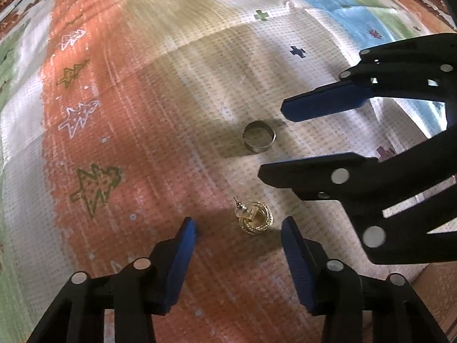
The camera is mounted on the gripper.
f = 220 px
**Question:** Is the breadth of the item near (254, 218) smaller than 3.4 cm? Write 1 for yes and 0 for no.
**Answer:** 1

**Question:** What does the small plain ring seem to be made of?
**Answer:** It seems to be made of metal.

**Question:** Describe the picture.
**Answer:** Black gripper fingers reach over a colorful patterned cloth with a small plain ring and a small gold-colored looped item lying on it.

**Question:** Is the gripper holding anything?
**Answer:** No, the gripper doesn't appear to be holding anything.

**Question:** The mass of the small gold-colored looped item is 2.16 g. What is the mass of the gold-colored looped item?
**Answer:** Its mass is 2.16 g.

